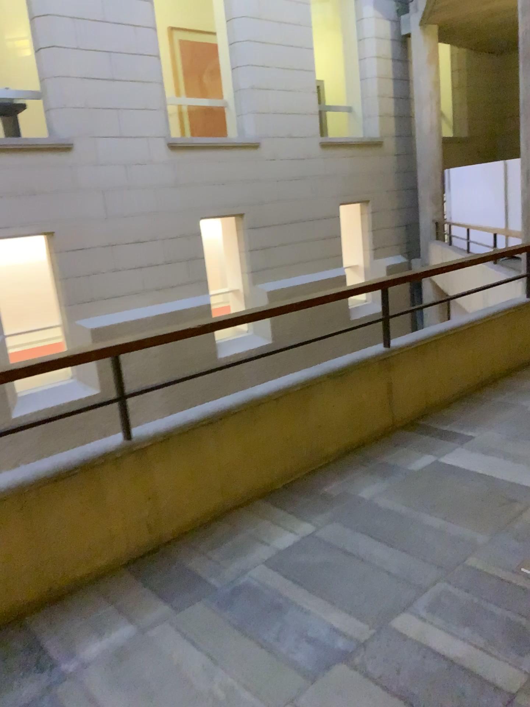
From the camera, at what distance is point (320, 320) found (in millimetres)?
3475

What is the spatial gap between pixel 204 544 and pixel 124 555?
0.35 m

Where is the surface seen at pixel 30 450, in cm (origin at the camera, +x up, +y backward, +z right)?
(-43, -240, -95)

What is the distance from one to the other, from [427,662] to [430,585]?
39cm

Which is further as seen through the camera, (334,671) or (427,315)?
(427,315)

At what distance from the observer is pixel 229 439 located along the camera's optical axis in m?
2.89

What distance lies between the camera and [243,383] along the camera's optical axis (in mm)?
3189

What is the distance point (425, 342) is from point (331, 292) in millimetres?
957

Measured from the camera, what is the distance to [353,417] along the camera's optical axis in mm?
3508

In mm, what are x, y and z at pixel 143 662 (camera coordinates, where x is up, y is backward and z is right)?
(-1037, -1925, -393)

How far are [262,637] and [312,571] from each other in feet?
1.31

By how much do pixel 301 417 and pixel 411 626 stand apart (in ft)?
4.59

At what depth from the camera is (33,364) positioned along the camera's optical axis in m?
2.31

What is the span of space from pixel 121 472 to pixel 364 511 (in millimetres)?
1120

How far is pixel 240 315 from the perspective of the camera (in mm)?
2934

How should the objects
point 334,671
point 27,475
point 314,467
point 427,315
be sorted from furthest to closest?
point 427,315 > point 314,467 > point 27,475 > point 334,671

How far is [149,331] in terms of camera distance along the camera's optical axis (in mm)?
2658

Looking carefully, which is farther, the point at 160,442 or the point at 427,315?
the point at 427,315

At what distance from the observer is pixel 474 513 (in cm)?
259

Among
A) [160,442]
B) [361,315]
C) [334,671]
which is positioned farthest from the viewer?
[361,315]

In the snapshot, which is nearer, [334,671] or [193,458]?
[334,671]

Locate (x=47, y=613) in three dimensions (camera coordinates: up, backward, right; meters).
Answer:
(-1.01, -2.23, -0.82)

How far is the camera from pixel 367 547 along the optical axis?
2.45 m
